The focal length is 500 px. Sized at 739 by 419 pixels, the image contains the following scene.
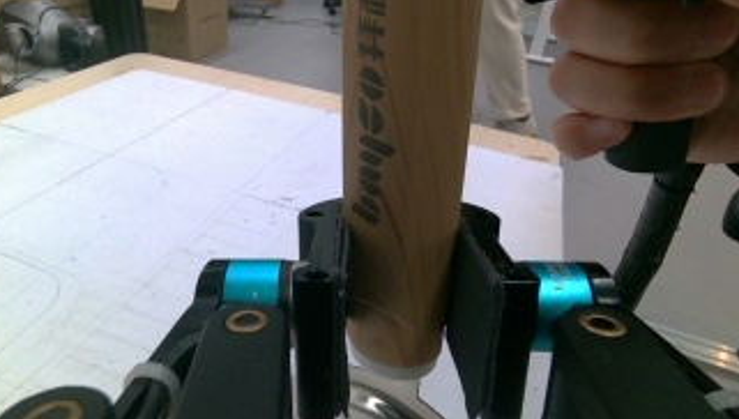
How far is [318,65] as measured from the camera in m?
2.662

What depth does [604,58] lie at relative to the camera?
145 mm

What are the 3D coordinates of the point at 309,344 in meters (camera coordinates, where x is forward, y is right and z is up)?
(0.078, -0.010, -0.021)

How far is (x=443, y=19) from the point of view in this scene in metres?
0.078

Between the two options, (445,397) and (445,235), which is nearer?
(445,235)

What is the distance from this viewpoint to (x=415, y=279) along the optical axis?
9.4 centimetres

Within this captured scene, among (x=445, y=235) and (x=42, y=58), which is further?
(x=42, y=58)

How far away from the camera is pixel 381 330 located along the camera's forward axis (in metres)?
0.099

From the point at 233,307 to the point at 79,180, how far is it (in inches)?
14.59

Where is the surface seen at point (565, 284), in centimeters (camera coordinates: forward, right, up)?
(8.0, 3.1, -1.2)

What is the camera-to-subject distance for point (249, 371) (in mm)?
60

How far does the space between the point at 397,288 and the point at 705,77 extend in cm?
10.5

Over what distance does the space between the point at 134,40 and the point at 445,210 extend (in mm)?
1447

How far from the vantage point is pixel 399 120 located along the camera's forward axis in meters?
0.084

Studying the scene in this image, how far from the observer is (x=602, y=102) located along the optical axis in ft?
0.491

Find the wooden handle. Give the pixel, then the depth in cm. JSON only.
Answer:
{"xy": [410, 139], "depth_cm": 8.5}

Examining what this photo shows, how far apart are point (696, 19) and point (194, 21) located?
104.29 inches

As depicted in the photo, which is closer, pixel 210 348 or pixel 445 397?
pixel 210 348
